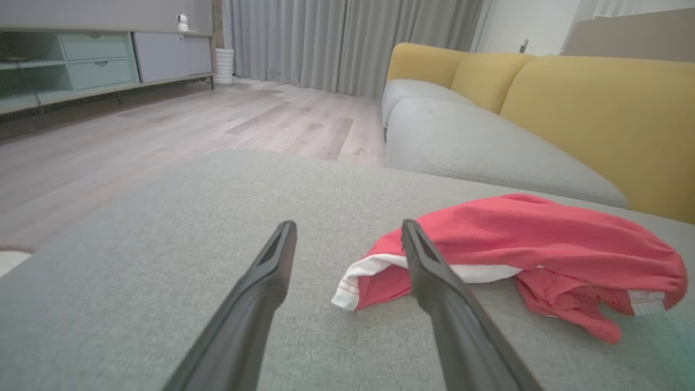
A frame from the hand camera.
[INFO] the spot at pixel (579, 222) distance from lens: 21 cm.
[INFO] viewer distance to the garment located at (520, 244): 22 cm.
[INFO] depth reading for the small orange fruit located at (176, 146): Small orange fruit not visible.
